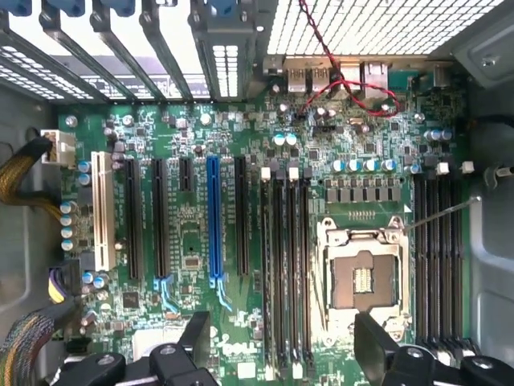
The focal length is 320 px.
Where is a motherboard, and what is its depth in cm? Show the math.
Location: (258, 215)
Edges: (68, 257), (464, 220)
Size in the image = √((464 - 68)² + (257 - 220)²) = 398 px
True size ≈ 31.1 cm
Distance from the camera = focal length · true size / size in the image = 320 · 31.1 / 398 = 25.0 cm
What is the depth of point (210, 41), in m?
0.143
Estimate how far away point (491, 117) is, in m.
0.227
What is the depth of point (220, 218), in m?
0.239
